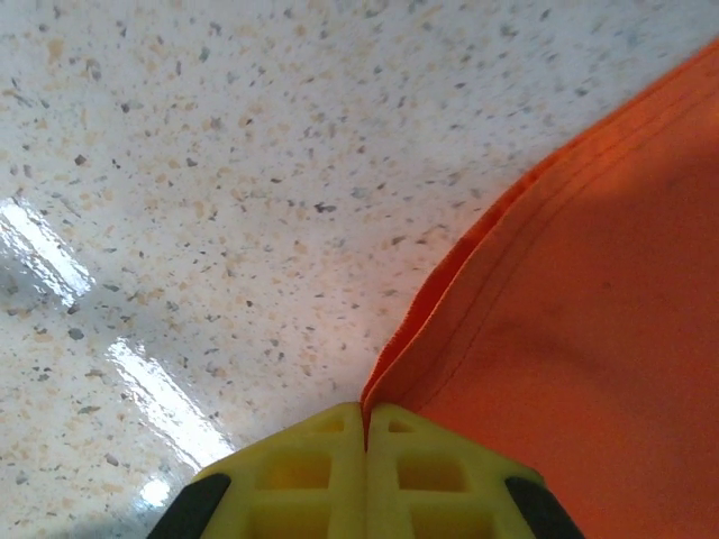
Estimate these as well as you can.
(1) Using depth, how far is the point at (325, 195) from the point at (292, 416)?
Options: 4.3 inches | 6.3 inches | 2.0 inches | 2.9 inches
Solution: 2.9 inches
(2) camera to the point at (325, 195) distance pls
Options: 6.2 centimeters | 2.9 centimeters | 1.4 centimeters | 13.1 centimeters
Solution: 13.1 centimeters
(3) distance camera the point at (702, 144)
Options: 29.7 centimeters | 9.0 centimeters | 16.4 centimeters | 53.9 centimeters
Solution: 16.4 centimeters
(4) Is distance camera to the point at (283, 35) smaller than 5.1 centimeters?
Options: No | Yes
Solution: No
